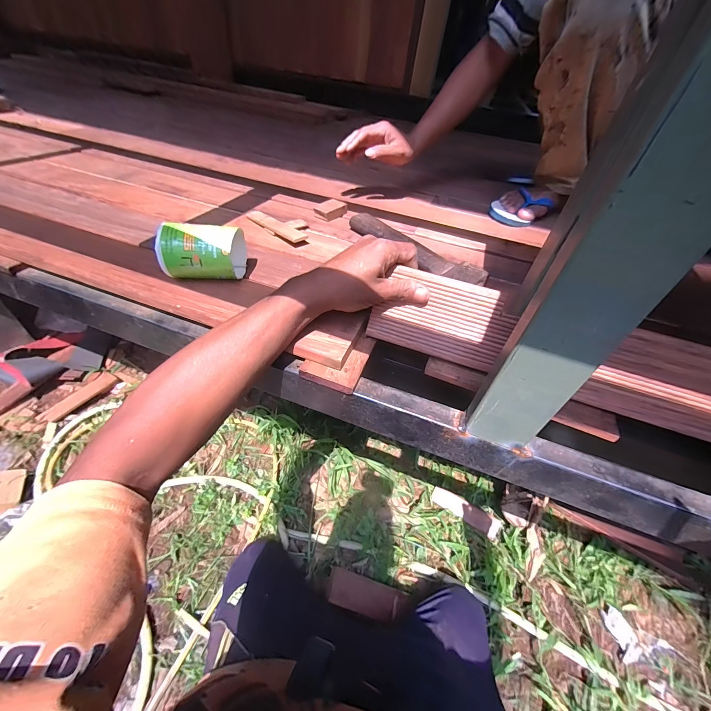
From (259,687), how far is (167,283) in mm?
482

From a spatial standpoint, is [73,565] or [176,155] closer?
[73,565]

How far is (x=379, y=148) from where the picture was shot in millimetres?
599

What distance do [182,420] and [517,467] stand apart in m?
0.334

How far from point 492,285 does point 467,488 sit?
744mm

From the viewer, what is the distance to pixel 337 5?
134.9 centimetres

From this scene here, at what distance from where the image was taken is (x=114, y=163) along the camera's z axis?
0.679 metres

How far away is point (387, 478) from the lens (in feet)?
3.132

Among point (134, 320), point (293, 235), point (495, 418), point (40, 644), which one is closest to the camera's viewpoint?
point (40, 644)

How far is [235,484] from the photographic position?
3.100 feet

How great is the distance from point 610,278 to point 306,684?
57.3 cm

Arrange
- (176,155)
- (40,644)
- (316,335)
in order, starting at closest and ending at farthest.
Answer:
(40,644)
(316,335)
(176,155)

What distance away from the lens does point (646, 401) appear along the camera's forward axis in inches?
12.60

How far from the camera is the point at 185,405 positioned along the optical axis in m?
0.269

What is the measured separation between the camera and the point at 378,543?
817mm

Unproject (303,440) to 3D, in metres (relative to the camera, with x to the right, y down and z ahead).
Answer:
(-0.172, 0.279, 1.019)

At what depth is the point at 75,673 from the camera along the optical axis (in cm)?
16.8

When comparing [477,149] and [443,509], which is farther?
[477,149]

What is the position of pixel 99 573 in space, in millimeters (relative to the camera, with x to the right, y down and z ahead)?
(-168, 143, 203)

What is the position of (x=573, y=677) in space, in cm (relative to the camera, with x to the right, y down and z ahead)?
(48.0, 70.8, 68.0)

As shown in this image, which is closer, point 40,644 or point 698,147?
point 698,147

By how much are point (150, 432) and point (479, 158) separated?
4.387 ft

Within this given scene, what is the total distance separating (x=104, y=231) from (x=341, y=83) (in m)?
1.583
